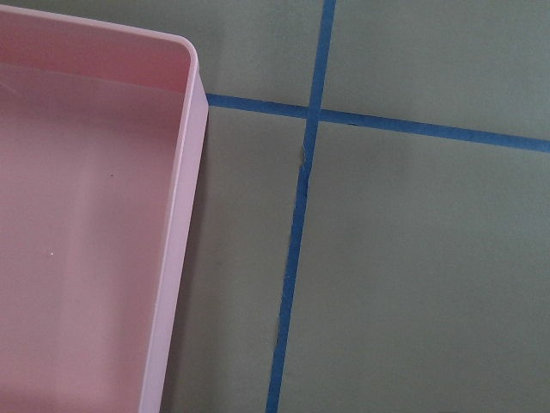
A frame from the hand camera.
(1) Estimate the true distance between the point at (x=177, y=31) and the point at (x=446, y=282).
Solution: The 3D distance between the point at (x=177, y=31) and the point at (x=446, y=282) comes to 12.5 inches.
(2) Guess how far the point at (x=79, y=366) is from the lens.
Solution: The estimated depth of the point at (x=79, y=366) from the camera is 13.5 inches.
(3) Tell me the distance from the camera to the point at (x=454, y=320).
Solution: In this image, the depth of the point at (x=454, y=320) is roughly 13.6 inches.
